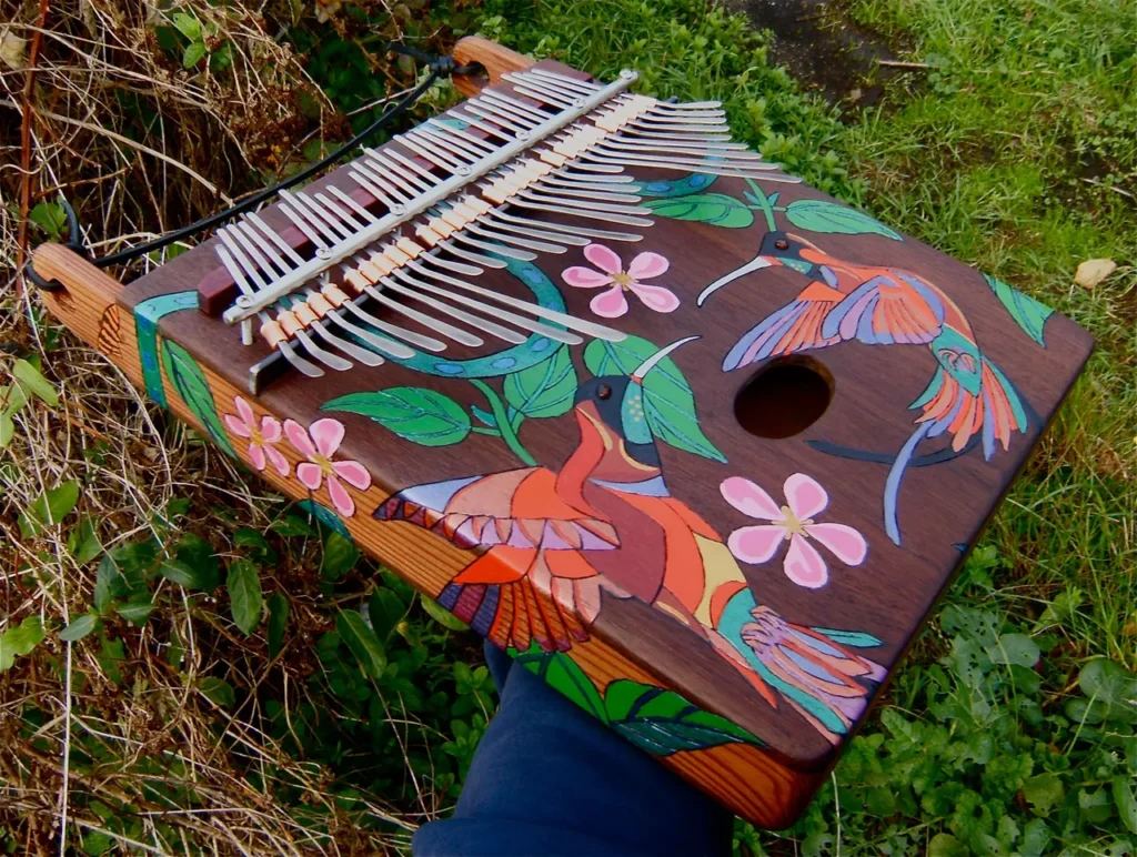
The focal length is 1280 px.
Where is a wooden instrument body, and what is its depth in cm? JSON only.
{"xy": [696, 463], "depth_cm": 48.8}
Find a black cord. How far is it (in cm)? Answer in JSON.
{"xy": [270, 191], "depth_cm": 57.5}
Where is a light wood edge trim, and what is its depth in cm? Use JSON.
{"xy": [415, 545], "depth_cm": 48.6}
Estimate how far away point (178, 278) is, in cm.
53.3
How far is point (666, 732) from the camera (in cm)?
45.1
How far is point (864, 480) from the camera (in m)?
0.49
